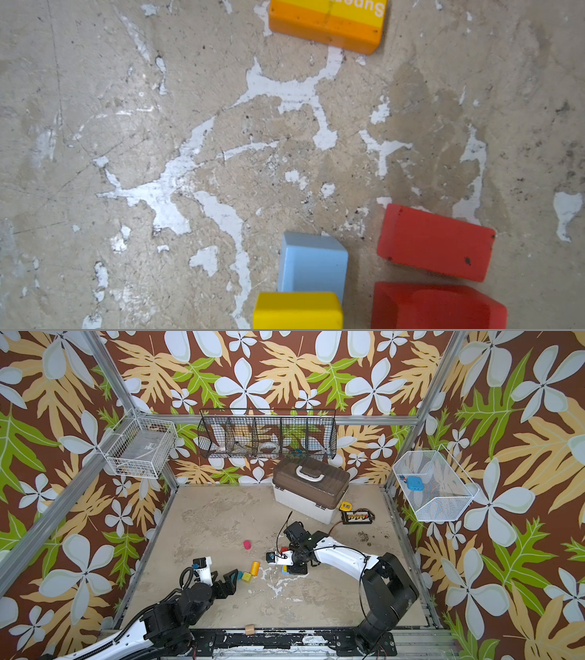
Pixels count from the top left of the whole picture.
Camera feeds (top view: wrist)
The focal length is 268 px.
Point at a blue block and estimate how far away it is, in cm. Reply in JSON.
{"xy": [313, 260], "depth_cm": 12.5}
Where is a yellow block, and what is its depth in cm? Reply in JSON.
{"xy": [297, 328], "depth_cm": 8.1}
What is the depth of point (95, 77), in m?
0.137
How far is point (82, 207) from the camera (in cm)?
14.1
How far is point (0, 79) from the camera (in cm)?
13.3
